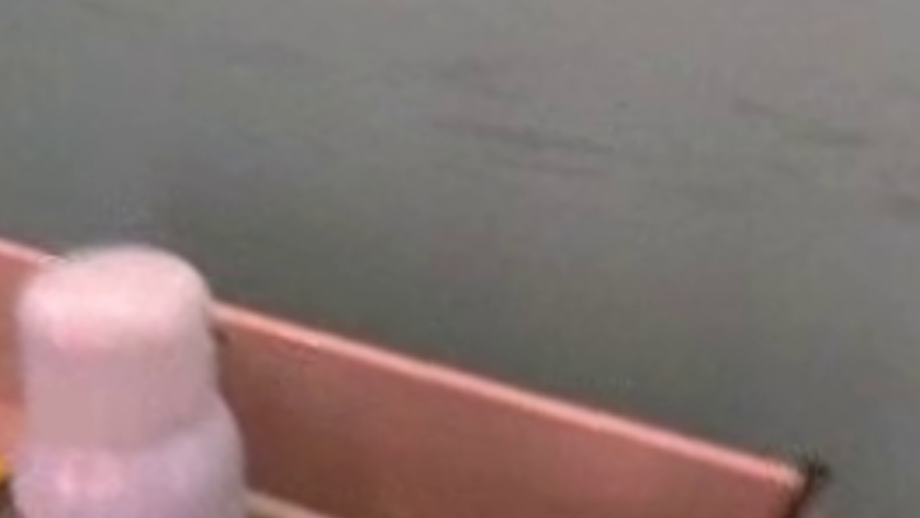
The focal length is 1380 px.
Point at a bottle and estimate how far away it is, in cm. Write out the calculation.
Position in the image: (134, 505)
Edges: (20, 515), (247, 498)
Span in the image = sqrt((247 - 20)^2 + (515 - 498)^2) = 228 px
Physical span ≈ 4.2 cm
Distance from the camera = focal length * physical span / span in the image = 1380 * 4.2 / 228 = 25.4 cm
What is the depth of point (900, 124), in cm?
37.9
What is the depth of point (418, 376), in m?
0.346
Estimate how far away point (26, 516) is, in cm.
26.5
